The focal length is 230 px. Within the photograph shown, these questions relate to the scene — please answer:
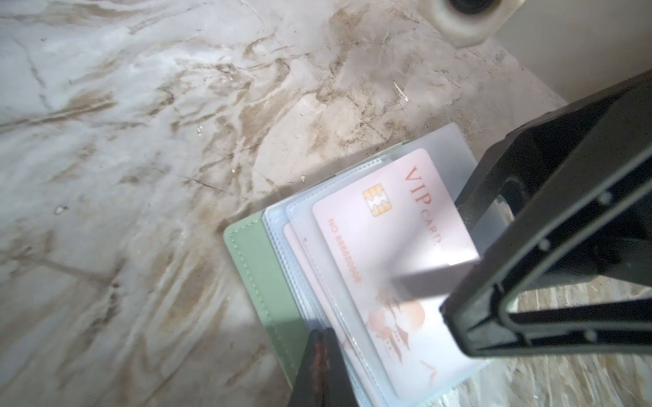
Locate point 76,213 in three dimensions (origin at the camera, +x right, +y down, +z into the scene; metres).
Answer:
(-0.101, -0.001, 0.094)

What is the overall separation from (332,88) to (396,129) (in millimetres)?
52

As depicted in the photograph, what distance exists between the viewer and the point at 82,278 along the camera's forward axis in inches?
3.45

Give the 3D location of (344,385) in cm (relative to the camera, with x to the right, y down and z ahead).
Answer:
(0.7, 4.6, 6.6)

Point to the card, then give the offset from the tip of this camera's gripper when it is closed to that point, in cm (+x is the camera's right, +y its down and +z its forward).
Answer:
(381,253), offset (2.5, -3.6, 0.0)

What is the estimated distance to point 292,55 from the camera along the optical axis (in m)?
0.158

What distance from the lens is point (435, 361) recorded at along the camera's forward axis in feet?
0.302

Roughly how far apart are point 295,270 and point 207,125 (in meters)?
0.087

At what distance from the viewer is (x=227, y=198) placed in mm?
113

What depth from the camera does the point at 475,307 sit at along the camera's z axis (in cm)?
6.4

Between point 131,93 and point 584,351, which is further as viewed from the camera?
point 131,93

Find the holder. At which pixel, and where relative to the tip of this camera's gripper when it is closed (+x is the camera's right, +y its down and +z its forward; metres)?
(247, 253), offset (-0.031, -0.035, 0.006)

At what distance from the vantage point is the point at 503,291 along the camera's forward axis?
63 millimetres

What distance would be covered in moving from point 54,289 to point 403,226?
13.4 centimetres

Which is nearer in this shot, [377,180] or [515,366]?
[377,180]

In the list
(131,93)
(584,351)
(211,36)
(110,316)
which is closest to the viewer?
(584,351)

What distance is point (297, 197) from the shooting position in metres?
0.104

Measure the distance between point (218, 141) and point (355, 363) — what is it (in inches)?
4.64

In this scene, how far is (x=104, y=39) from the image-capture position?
124mm
